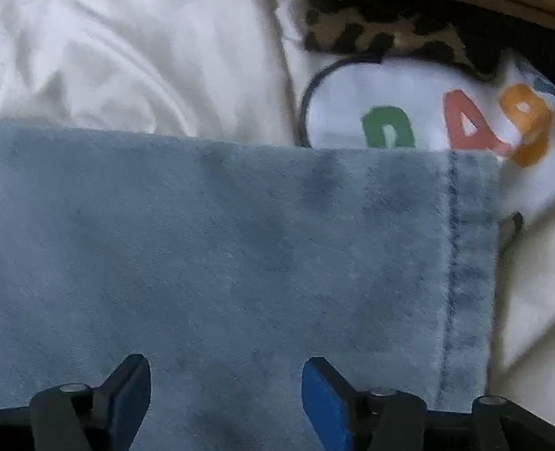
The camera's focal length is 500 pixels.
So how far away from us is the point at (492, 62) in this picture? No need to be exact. About 0.21 m.
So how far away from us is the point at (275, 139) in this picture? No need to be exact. About 0.21 m.
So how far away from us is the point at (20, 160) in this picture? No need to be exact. About 0.20 m.
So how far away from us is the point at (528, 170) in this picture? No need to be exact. About 0.20 m.
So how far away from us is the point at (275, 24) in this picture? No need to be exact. About 0.22 m.
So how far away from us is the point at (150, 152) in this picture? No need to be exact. About 0.20 m.
